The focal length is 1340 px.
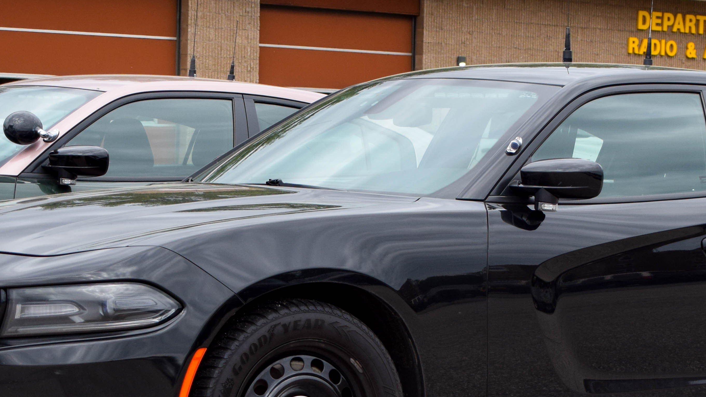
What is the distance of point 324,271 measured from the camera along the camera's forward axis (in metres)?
3.98

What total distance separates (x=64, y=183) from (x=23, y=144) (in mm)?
286

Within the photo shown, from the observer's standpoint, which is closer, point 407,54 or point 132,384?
point 132,384

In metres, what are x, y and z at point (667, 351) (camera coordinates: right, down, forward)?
(1.10, 0.54, 4.61)

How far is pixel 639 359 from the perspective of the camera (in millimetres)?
4554

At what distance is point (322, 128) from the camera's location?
16.7 feet

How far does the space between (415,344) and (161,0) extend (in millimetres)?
18341

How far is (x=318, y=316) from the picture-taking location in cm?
397

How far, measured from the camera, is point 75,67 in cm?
2157

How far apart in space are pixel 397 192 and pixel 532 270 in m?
0.54

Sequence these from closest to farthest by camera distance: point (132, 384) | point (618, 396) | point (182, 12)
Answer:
1. point (132, 384)
2. point (618, 396)
3. point (182, 12)

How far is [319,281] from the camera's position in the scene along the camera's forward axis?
3981 mm

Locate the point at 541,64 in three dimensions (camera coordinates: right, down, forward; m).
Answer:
(0.74, -0.52, 5.18)

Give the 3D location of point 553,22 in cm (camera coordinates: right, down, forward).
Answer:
(377, -332, 2485)

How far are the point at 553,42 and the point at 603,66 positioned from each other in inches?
782

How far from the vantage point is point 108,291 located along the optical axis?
12.3 feet

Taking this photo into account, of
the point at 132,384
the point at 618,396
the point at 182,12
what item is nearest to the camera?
the point at 132,384

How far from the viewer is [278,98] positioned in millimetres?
7384

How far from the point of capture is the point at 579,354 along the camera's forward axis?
4429 millimetres

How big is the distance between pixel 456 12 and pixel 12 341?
20.8 m

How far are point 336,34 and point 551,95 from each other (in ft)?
61.2

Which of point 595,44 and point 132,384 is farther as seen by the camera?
point 595,44

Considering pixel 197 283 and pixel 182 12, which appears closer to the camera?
pixel 197 283
